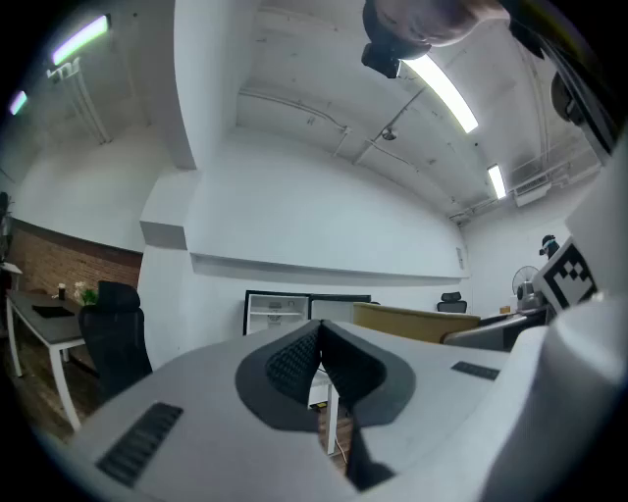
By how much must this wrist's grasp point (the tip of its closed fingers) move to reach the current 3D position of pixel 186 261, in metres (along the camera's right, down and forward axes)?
(-0.962, 0.034, 0.783)

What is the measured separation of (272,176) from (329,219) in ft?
2.375

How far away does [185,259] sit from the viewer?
88.2cm

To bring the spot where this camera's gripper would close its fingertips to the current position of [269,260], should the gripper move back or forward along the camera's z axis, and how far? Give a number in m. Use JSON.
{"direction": "forward", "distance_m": 1.052}

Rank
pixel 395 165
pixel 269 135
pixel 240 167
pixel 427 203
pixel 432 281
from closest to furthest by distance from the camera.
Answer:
pixel 240 167 → pixel 269 135 → pixel 395 165 → pixel 432 281 → pixel 427 203

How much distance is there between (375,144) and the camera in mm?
1573

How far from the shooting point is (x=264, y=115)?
1293 mm

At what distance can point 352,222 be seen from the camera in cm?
163.1

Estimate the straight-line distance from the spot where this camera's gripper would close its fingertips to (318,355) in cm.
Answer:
3.0

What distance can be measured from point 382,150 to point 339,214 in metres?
1.153

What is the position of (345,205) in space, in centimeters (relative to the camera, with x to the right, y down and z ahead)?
(34.8, -51.4, 166.2)

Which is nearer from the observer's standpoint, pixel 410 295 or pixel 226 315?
pixel 226 315

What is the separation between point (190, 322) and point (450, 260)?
430.8cm

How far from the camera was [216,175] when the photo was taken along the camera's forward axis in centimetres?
114.3

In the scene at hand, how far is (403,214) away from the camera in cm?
214.9

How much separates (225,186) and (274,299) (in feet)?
3.518

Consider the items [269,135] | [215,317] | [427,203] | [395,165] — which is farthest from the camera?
[427,203]

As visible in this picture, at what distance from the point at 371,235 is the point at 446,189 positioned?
2.499 metres

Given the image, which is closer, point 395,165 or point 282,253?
point 282,253

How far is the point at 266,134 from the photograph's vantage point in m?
1.496

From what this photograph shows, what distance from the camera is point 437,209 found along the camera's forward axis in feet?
9.544

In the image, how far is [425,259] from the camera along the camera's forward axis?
2093mm

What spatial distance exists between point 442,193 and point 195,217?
389.8cm

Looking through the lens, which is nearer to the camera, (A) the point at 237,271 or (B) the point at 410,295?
(A) the point at 237,271

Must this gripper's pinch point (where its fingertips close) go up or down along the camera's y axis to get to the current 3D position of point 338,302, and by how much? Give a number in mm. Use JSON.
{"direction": "down", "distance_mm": 237}

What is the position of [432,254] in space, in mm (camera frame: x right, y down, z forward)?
(2064, 88, 2238)

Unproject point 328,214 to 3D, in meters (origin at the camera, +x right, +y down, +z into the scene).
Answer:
(0.129, -0.370, 1.521)
